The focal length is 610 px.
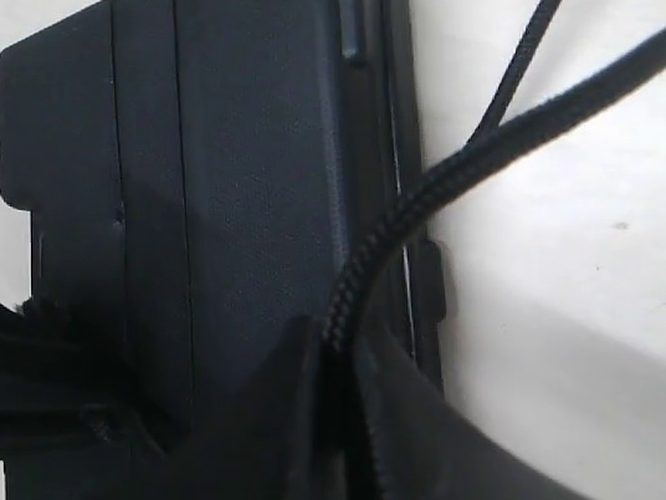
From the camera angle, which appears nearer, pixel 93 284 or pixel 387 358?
pixel 387 358

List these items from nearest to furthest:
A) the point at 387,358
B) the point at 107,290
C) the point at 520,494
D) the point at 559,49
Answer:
the point at 520,494
the point at 387,358
the point at 559,49
the point at 107,290

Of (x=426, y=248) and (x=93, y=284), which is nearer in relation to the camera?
(x=426, y=248)

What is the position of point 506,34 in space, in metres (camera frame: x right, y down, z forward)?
(0.056, -0.069, 0.196)

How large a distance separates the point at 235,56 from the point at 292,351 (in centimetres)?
12.2

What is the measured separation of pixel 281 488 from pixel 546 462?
152mm

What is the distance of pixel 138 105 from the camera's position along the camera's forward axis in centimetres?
21.8

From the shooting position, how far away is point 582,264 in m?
0.18

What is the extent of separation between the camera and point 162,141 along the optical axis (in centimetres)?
21.1

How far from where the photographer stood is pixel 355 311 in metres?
0.10

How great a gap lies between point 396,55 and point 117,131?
0.355ft

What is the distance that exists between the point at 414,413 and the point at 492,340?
12.4 cm

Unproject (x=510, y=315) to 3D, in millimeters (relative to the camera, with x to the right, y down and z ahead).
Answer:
(56, 20, 196)

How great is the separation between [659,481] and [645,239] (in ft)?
0.22

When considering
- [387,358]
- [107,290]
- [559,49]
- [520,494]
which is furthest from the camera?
[107,290]

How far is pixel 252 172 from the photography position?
0.615 ft

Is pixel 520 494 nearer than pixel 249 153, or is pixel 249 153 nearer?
pixel 520 494

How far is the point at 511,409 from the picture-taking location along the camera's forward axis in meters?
0.20

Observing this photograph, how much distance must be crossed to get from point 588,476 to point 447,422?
0.13 meters

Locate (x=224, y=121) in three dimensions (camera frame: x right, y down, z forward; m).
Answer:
(-0.035, -0.041, 0.194)

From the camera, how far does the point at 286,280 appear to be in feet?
0.59

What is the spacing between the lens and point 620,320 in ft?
0.59

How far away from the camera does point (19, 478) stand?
254mm
